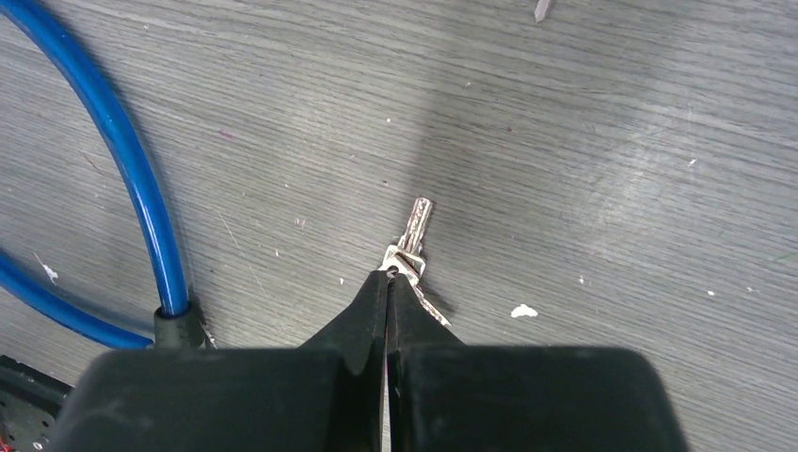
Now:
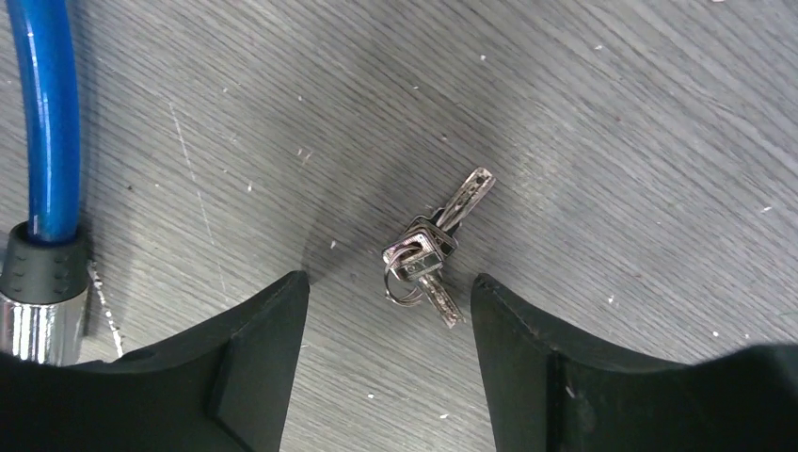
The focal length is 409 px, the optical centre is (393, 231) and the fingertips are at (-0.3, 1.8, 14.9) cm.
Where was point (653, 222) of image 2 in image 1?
[586, 203]
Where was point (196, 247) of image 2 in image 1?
[258, 302]
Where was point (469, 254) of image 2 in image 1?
[440, 267]
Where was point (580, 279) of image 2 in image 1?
[542, 267]
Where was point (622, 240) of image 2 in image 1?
[564, 225]
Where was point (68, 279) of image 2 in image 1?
[188, 338]
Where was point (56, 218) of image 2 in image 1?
[175, 300]
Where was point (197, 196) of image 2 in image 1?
[248, 266]
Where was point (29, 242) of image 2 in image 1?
[163, 317]
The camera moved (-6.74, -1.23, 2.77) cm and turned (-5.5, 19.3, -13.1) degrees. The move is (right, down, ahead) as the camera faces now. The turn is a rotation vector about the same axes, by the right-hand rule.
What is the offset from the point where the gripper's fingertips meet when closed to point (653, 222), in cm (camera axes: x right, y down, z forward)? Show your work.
Match in image 1: (586, 203)
Lens distortion: small
Without the rotation = (586, 203) rotated by (5.5, -19.3, 13.1) degrees = (443, 194)
Shift in x = 443 - 653 = -210 px
Pixels from centre = 443 - 393 = 50 px
Depth = (focal length * move right - pixels from centre * move ahead) / shift = (409 * (-6.74) - 50 * 2.77) / (-210) = (-2756.66 - 138.5) / (-210) = -2895.16 / (-210) = 13.8 cm
Right of the camera = (x - centre x) * depth / focal length = (653 - 393) * 13.8 / 409 = 8.8 cm
Down from the camera = (y - centre y) * depth / focal length = (222 - 231) * 13.8 / 409 = -0.3 cm
Offset = (right, down, depth) - fingertips = (8.8, -0.3, 13.8) - (-0.3, 1.8, 14.9) = (9.1, -2.1, -1.1) cm
Between the fingers? no
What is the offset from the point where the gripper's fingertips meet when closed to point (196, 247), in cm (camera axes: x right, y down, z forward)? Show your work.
Match in image 1: (258, 302)
Lens distortion: small
Without the rotation = (258, 302) rotated by (5.5, -19.3, 13.1) degrees = (70, 216)
Shift in x = 70 - 196 = -126 px
Pixels from centre = 70 - 393 = -323 px
Depth = (focal length * move right - pixels from centre * move ahead) / shift = (409 * (-6.74) - (-323) * 2.77) / (-126) = (-2756.66 - (-894.71)) / (-126) = -1861.95 / (-126) = 14.8 cm
Right of the camera = (x - centre x) * depth / focal length = (196 - 393) * 14.8 / 409 = -7.1 cm
Down from the camera = (y - centre y) * depth / focal length = (247 - 231) * 14.8 / 409 = 0.6 cm
Offset = (right, down, depth) - fingertips = (-7.1, 0.6, 14.8) - (-0.3, 1.8, 14.9) = (-6.8, -1.2, -0.1) cm
Between the fingers? no
